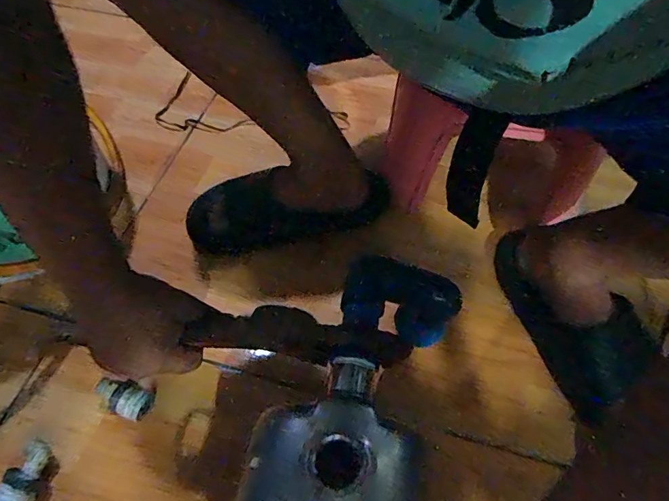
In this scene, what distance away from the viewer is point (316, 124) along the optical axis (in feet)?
1.840

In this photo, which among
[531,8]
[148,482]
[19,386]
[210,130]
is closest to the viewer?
[531,8]

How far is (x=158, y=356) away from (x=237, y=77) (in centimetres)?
30.5

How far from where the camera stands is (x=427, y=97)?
21.19 inches

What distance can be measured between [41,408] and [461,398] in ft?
1.538

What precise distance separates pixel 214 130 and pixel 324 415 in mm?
528

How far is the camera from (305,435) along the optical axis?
0.346 metres

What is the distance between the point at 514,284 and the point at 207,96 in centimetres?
56.4

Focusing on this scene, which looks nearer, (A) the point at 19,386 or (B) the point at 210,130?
(A) the point at 19,386

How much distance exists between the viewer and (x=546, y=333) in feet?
1.723

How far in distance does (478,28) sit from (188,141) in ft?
1.932

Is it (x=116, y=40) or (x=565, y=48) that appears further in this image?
(x=116, y=40)

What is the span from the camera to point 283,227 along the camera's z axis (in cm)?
58.8

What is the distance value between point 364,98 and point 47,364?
1.881 feet

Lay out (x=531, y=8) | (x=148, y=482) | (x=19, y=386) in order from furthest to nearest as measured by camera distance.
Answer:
(x=19, y=386) → (x=148, y=482) → (x=531, y=8)

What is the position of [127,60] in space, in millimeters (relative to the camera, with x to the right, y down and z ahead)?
(-350, -322, 794)

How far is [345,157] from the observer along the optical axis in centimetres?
58.9

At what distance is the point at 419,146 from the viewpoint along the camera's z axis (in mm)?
569

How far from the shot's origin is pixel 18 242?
55.5cm

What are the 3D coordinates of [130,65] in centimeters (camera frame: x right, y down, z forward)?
(-34.7, -31.5, 79.5)

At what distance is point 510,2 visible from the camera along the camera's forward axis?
0.194 m

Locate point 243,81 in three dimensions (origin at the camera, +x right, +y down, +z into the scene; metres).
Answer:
(-0.100, -0.186, 0.510)

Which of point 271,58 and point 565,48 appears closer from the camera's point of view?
point 565,48
